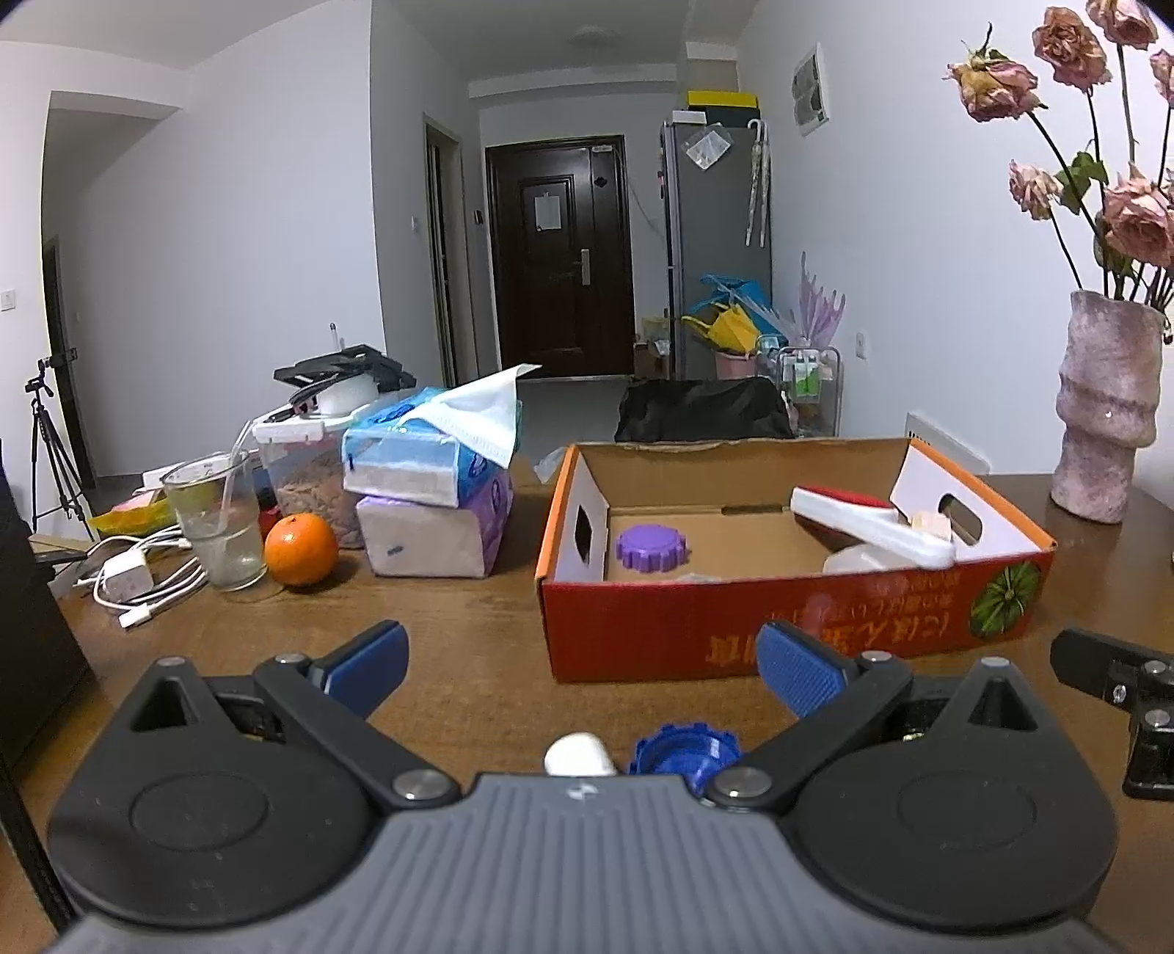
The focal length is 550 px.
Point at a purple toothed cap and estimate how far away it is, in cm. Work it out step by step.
Position in the image: (650, 548)
Endpoints: (615, 549), (687, 549)
Size in the image = 687 - 615 = 72 px
Physical size ≈ 5.5 cm
Depth = focal length · physical size / size in the image = 550 · 5.5 / 72 = 42.0 cm
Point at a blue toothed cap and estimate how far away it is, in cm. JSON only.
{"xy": [695, 750], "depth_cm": 23.8}
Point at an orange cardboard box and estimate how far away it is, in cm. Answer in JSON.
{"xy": [617, 624], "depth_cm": 28.2}
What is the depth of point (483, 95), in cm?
362.6
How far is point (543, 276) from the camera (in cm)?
446.8
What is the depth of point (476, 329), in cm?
414.3
